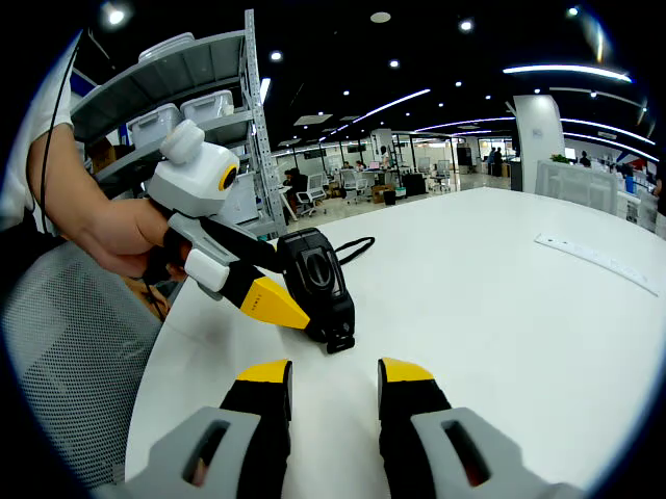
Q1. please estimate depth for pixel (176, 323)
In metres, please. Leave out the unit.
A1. 0.232

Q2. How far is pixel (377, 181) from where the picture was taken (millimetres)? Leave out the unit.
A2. 4739

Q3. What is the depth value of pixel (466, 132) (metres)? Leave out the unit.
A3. 4.914

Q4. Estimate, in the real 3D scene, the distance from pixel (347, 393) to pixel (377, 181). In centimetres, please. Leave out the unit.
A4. 503.9

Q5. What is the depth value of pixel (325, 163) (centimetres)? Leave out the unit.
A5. 535.5

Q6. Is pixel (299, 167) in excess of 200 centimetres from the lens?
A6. Yep.

